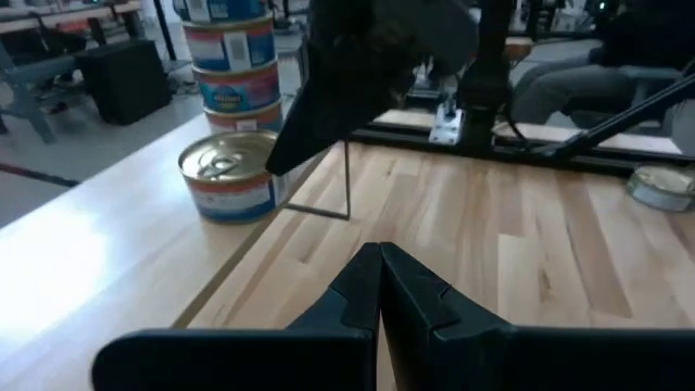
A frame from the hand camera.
### distance from camera to point [618, 150] in inches?
23.9 inches

### distance from camera to point [307, 144] in inches?
7.8 inches

### distance from camera to point [485, 206] in inches?
20.8 inches

### distance from camera to point [41, 147] in inches?
103.9 inches

### distance from camera to point [101, 247] in inches?
10.2 inches

### distance from camera to point [66, 68] in inches?
107.7 inches

### If I'm looking through this camera, how far away is point [479, 211] in inches?
20.4 inches

### Could you work out the distance between point [479, 211] and point [101, 247] in inches?
18.0 inches

